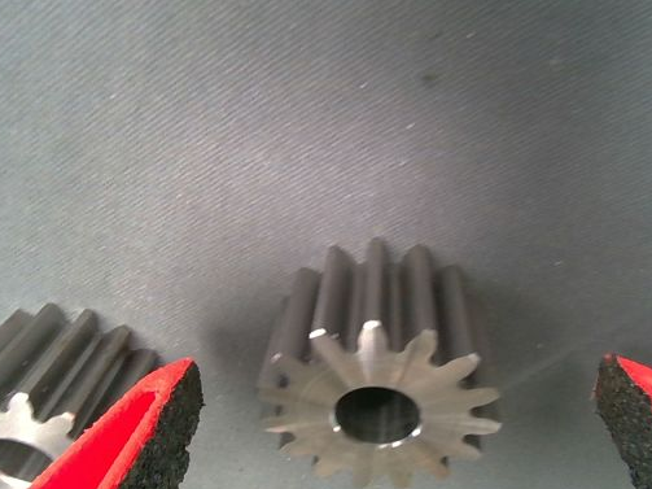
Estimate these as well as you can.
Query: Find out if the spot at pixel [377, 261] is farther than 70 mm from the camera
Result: Yes.
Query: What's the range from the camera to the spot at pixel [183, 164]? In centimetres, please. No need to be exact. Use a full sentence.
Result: The spot at pixel [183, 164] is at a depth of 9 cm.
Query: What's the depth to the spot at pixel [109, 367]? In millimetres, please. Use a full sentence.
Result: Along the camera's viewing axis, the spot at pixel [109, 367] is 112 mm out.
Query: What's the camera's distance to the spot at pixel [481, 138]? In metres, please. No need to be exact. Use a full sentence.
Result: From the lens, the spot at pixel [481, 138] is about 0.09 m away.
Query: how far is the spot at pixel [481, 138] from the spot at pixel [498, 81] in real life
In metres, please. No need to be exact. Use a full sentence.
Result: The straight-line distance between the spot at pixel [498, 81] and the spot at pixel [481, 138] is 0.01 m.
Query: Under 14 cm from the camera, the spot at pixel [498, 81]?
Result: Yes.
